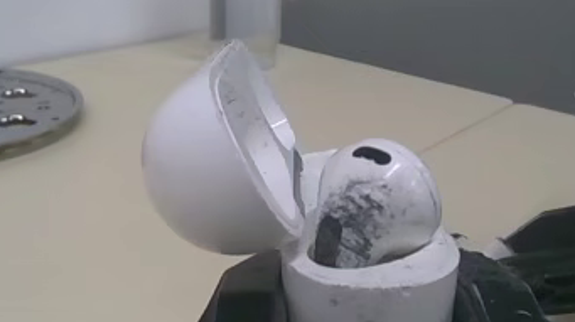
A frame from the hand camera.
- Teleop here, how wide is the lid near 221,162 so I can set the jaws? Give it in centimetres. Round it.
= 2
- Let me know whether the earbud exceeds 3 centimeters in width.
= No
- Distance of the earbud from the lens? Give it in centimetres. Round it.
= 7
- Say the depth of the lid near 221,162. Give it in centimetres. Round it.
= 7
